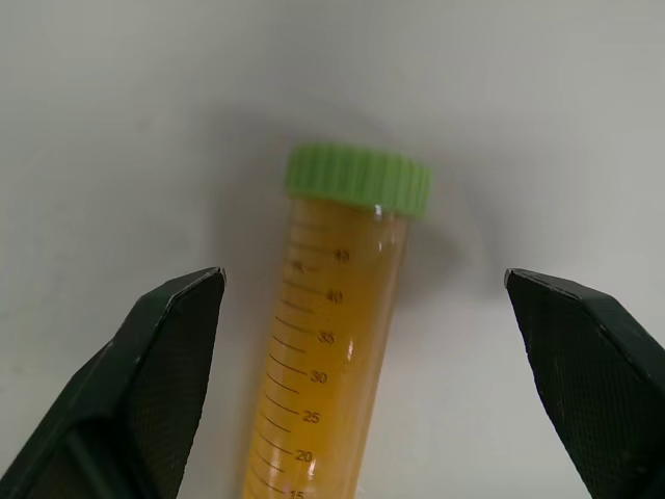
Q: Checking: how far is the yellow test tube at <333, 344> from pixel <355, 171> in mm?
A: 40mm.
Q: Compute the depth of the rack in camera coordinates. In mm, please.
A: Rack not visible.
